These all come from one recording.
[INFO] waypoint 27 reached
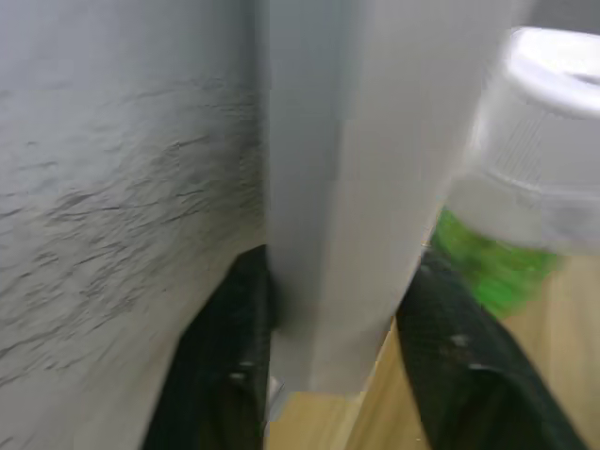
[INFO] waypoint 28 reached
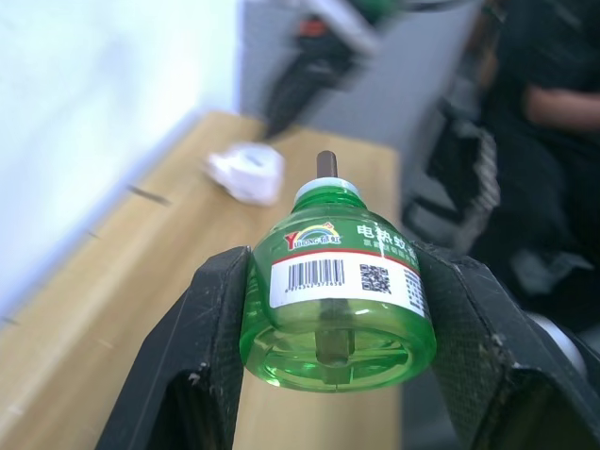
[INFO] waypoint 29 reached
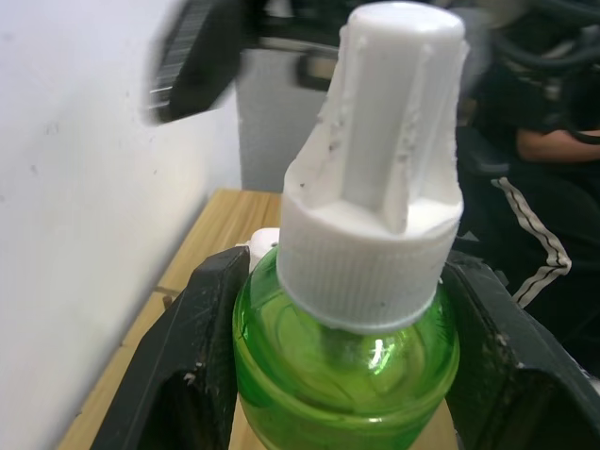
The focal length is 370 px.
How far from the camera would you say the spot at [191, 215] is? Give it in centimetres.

It's 48.8 cm away.

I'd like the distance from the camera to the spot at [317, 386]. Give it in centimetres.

Estimated at 6.2 cm.

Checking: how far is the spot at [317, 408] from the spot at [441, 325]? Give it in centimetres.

It's about 2.7 cm.

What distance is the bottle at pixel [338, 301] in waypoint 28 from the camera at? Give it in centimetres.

About 6.6 cm.

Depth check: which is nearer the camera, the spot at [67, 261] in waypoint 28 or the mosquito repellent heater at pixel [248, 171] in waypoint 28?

The closer one is the spot at [67, 261] in waypoint 28.

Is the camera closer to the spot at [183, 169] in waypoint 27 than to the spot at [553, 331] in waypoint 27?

Yes.

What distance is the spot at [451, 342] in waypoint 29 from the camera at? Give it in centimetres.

6.7 cm or so.

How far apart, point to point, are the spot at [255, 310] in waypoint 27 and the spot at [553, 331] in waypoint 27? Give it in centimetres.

About 37.5 cm apart.

